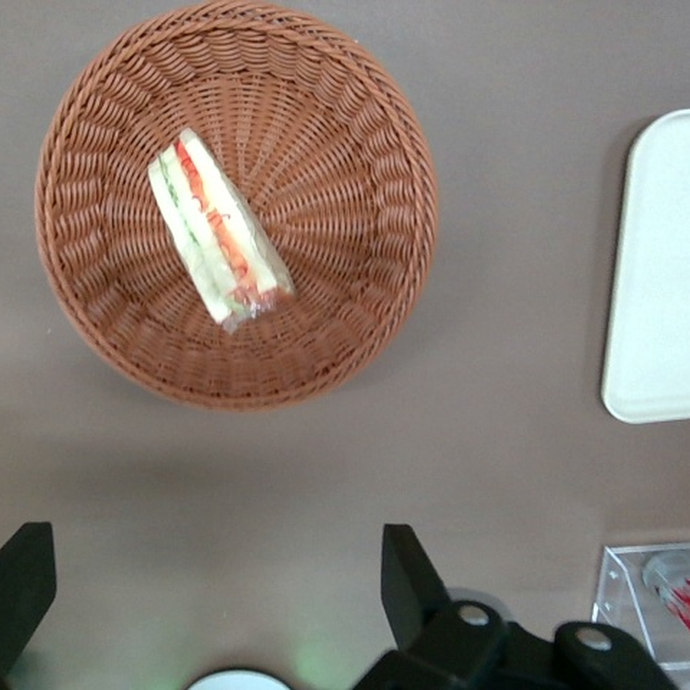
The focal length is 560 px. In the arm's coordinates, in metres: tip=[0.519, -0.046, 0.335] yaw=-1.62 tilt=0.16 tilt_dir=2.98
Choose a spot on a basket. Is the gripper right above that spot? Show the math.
Basket: at (306, 122)
Going straight down, the gripper lands at: (253, 289)
Gap right in the picture ~ 0.043 m
Gap up in the picture ~ 0.131 m
Picture right, in the arm's axes = (cos(yaw), sin(yaw)) = (cos(-1.62), sin(-1.62)) = (-0.049, -0.999)
Picture up, in the arm's axes = (-sin(yaw), cos(yaw)) = (0.999, -0.049)
Move = gap right * picture right + gap up * picture up = 0.043 * (-0.049, -0.999) + 0.131 * (0.999, -0.049) = (0.129, -0.049) m
New position = tip + move = (0.519, -0.046) + (0.129, -0.049) = (0.648, -0.095) m
Distance to move = sqrt(0.129**2 + (-0.049)**2) = 0.138 m
Lined up (within 0.02 m)? 0.138 >= 0.02, so no
